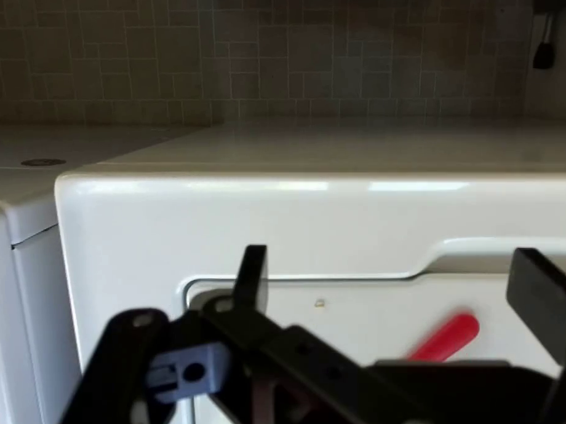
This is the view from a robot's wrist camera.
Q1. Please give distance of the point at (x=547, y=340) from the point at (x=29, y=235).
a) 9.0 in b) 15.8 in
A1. b)

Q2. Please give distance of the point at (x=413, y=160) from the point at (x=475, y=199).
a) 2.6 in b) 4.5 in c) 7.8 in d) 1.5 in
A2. a)

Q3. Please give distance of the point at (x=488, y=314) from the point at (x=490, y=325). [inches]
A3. 0.4 in

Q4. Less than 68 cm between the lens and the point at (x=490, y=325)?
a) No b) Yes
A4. b)

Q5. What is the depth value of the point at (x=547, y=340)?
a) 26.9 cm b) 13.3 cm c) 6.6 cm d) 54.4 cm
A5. b)

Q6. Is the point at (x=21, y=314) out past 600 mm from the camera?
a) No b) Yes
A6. a)

